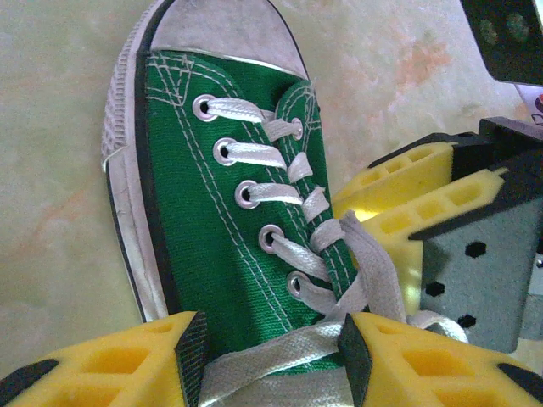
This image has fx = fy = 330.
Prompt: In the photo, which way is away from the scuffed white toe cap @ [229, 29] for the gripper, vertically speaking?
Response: Down.

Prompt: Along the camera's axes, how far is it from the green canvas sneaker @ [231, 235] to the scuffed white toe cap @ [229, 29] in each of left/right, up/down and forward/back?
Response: Left by 0.003 metres; up by 0.076 metres; forward by 0.020 metres.

